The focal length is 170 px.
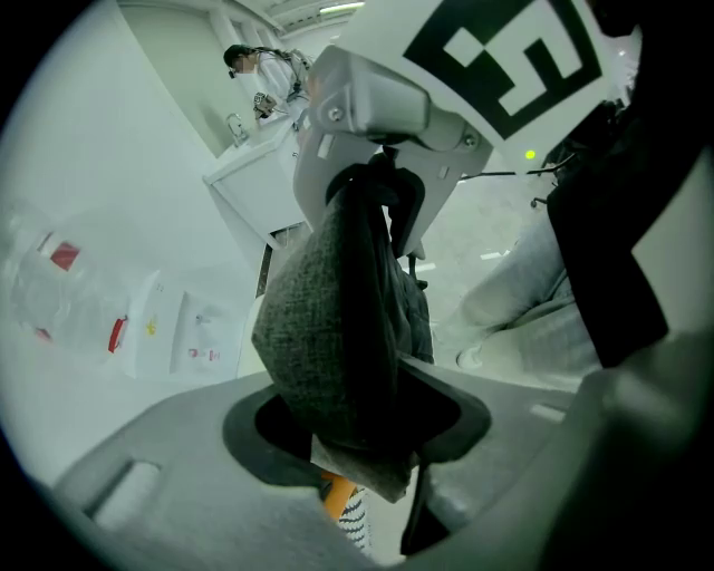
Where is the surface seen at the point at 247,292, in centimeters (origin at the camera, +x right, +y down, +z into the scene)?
(-77.9, 8.2, 106.8)

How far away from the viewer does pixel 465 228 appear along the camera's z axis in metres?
1.121

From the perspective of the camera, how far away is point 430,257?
1088mm

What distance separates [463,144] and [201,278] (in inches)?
43.41

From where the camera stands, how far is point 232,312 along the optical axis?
0.581 metres

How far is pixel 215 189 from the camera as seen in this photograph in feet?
2.718

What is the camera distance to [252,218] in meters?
1.105

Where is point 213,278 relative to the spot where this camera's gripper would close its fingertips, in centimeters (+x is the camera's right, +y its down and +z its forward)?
(-83.3, -7.1, 68.7)

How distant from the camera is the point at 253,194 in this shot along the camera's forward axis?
3.093ft

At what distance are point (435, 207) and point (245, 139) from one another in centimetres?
163.5

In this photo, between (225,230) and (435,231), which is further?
(435,231)

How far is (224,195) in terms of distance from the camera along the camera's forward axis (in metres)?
0.878

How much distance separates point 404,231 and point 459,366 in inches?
36.36

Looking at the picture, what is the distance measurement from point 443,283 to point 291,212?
1.165 m

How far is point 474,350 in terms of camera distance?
0.721 meters

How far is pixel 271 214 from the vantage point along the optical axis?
112.7cm

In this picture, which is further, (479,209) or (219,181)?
(479,209)

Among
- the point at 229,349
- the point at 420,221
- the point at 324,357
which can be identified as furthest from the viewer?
the point at 229,349

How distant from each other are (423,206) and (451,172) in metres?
0.031

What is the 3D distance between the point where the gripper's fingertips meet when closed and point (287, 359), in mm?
65

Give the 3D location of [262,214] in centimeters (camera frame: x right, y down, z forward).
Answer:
(-69.9, -49.4, 110.4)

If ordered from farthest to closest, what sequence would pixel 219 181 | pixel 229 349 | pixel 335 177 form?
1. pixel 219 181
2. pixel 229 349
3. pixel 335 177

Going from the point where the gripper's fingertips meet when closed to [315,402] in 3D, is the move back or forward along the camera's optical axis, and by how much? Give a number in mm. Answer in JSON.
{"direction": "back", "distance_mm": 48}

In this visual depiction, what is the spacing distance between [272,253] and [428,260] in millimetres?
1326

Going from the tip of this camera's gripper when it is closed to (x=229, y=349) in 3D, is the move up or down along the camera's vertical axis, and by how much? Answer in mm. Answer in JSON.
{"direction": "down", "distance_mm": 210}

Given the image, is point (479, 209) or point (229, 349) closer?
point (229, 349)

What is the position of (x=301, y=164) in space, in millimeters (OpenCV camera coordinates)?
(-32, -67, 83)
